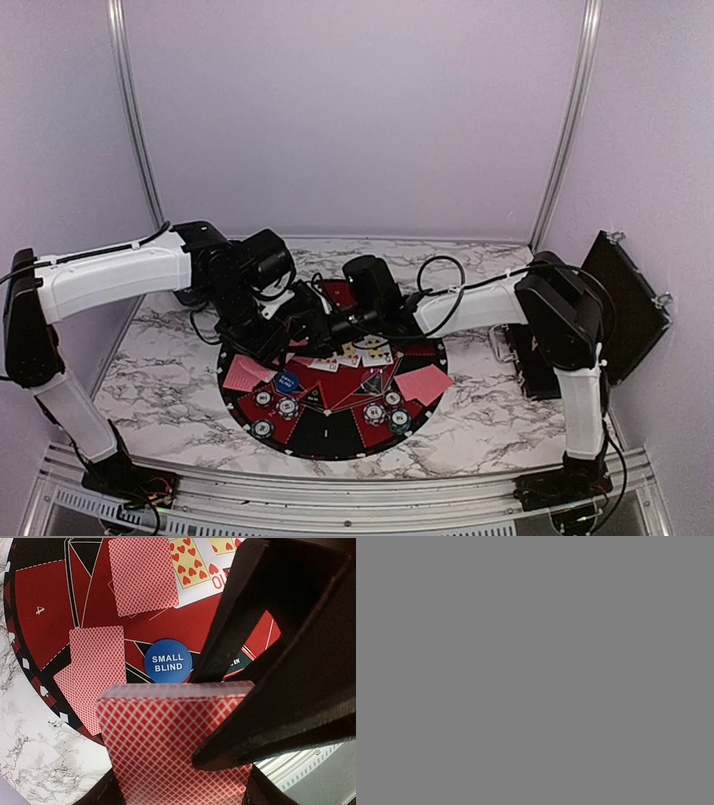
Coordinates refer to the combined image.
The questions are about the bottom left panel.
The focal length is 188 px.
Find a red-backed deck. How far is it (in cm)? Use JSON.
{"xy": [178, 744], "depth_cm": 6.8}
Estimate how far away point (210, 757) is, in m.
0.06
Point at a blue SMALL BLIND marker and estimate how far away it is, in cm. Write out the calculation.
Location: (168, 661)
Edges: (144, 661), (192, 661)
Size in pixels = 192 − 144 = 48 px
Actual size ≈ 4.8 cm
Depth = focal length × actual size / size in pixels = 188 × 4.8 / 48 = 18.8 cm
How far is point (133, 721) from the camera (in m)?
0.07
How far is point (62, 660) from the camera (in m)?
0.18
